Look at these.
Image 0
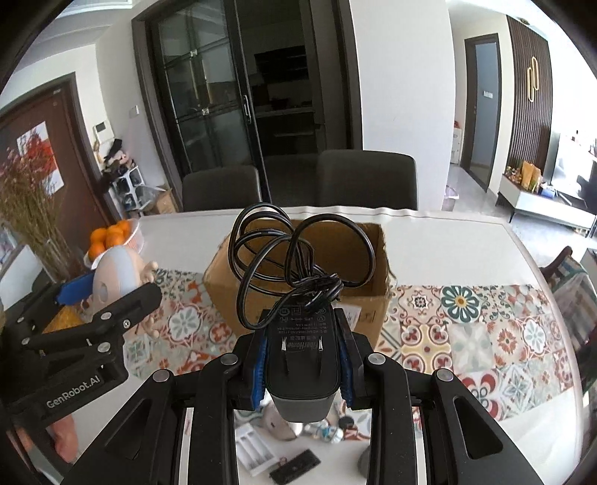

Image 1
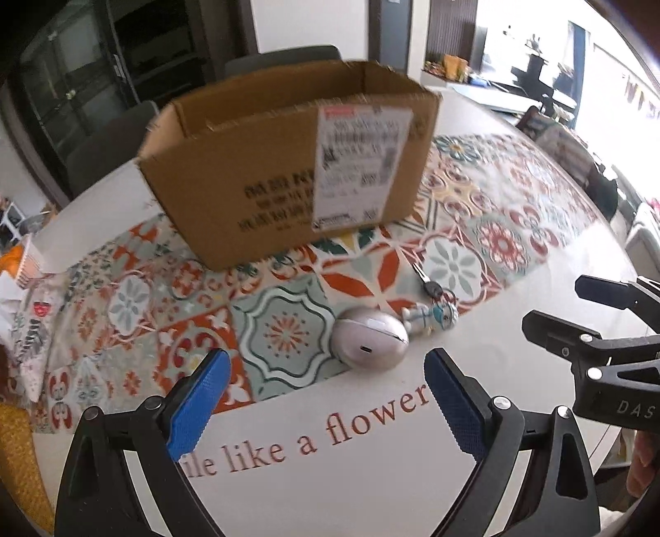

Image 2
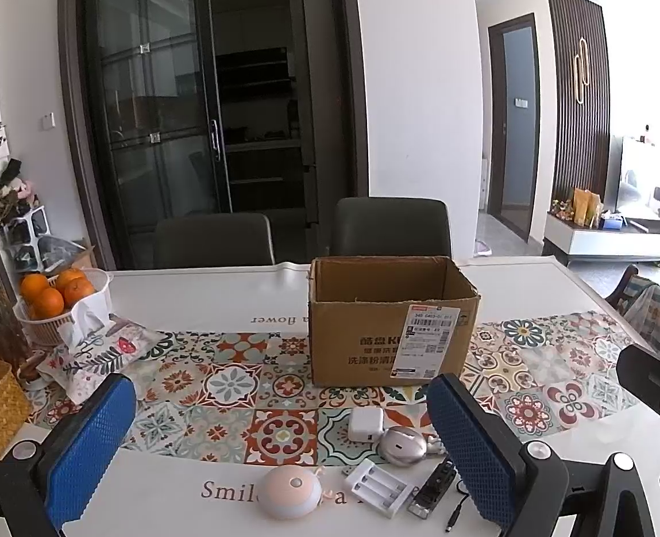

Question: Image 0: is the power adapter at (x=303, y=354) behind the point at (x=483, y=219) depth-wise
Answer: no

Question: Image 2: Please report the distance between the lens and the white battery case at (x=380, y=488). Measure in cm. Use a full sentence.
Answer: In camera coordinates, the white battery case at (x=380, y=488) has a depth of 35.5 centimetres.

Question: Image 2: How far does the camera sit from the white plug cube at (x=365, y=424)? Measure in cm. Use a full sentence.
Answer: The white plug cube at (x=365, y=424) has a depth from the camera of 42.0 centimetres.

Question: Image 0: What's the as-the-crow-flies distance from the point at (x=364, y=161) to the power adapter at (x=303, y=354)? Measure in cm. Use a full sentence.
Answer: The power adapter at (x=303, y=354) lies at a distance from the point at (x=364, y=161) of about 78.9 centimetres.

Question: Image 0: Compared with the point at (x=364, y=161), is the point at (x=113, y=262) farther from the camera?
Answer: no

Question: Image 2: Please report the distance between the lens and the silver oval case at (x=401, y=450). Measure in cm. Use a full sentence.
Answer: Measured from the camera, the silver oval case at (x=401, y=450) is 38.2 centimetres away.

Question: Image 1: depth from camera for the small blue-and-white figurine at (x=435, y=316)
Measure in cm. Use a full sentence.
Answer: Looking through the camera, the small blue-and-white figurine at (x=435, y=316) is about 19.7 centimetres away.

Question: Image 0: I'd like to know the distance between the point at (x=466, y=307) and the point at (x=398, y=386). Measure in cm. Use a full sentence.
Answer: The 3D distance between the point at (x=466, y=307) and the point at (x=398, y=386) comes to 41.8 centimetres.

